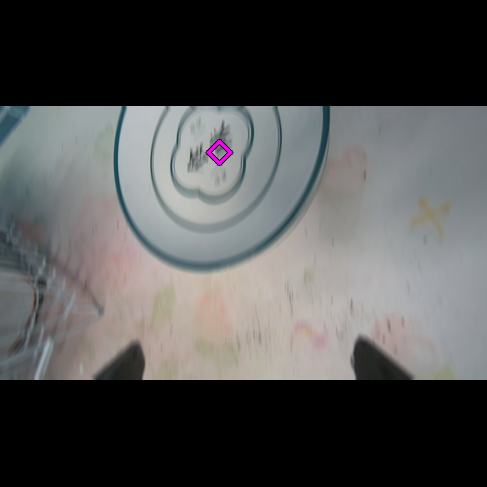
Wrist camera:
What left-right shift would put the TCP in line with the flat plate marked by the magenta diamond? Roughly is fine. 0.02 meters left
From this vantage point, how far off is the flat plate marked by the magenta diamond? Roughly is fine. about 0.20 meters
